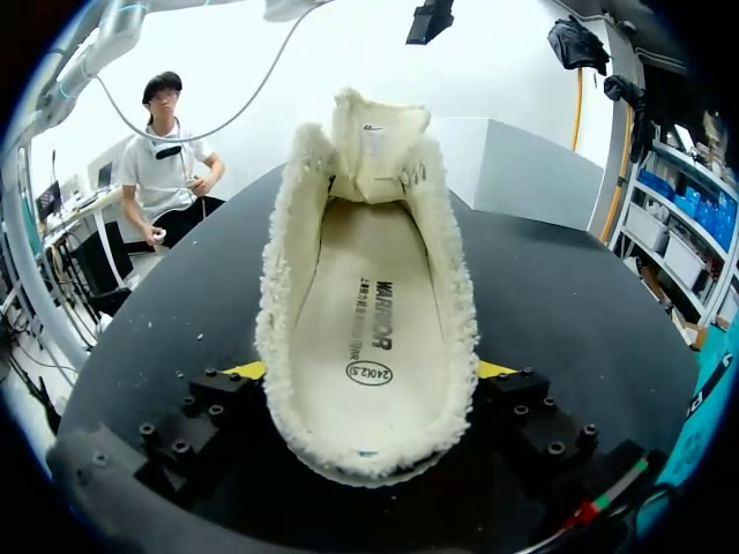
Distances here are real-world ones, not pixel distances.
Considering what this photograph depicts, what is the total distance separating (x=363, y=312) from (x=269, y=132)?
4.815ft

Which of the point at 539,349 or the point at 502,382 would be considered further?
the point at 539,349

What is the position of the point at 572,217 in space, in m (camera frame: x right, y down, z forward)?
(0.374, -0.107, 0.327)

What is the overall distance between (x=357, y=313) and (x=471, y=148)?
1.108 ft

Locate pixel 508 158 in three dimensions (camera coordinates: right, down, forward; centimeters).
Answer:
(19.8, -16.7, 27.9)

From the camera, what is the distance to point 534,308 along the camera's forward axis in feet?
0.514

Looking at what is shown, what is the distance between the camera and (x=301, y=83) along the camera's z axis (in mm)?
1019

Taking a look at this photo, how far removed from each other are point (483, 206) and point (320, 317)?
0.314 m

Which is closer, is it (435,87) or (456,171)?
(456,171)

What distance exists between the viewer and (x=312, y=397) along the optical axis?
0.075m

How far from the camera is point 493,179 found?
300 millimetres

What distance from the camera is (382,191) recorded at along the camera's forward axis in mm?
157

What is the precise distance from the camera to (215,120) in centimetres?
102.6

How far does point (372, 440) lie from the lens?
2.45 inches

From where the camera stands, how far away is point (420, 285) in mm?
126

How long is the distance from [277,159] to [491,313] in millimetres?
1456

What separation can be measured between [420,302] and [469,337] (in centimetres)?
3.9

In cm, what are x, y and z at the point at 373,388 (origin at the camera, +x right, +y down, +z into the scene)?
(0.1, 4.1, 8.2)

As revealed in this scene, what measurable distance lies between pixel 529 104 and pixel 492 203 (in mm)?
1517

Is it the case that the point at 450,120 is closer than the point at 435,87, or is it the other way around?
the point at 450,120

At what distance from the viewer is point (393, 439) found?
0.062 m

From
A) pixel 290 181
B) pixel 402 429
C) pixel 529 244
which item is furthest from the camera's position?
pixel 529 244

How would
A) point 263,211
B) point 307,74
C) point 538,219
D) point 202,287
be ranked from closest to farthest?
point 202,287 → point 263,211 → point 538,219 → point 307,74
